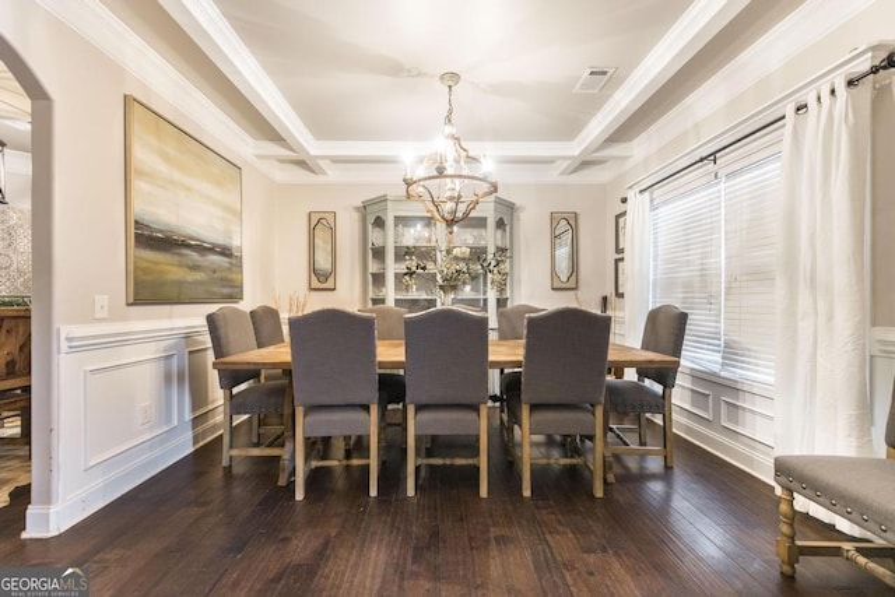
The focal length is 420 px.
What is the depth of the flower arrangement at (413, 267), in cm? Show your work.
Edge pixels: (412, 248), (409, 291)
Physical size ≈ 35.6 cm
Size in the image = √((412 − 409)² + (291 − 248)²) = 43 px
Depth = focal length × physical size / size in the image = 420 × 35.6 / 43 = 347.7 cm
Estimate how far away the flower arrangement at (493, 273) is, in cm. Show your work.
Edge pixels: (498, 247), (499, 295)
Physical size ≈ 37.6 cm
Size in the image = √((499 − 498)² + (295 − 247)²) = 48 px
Depth = focal length × physical size / size in the image = 420 × 37.6 / 48 = 329.0 cm
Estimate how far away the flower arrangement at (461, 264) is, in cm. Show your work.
Edge pixels: (437, 267), (481, 267)
Physical size ≈ 32.0 cm
Size in the image = 481 − 437 = 44 px
Depth = focal length × physical size / size in the image = 420 × 32.0 / 44 = 305.5 cm
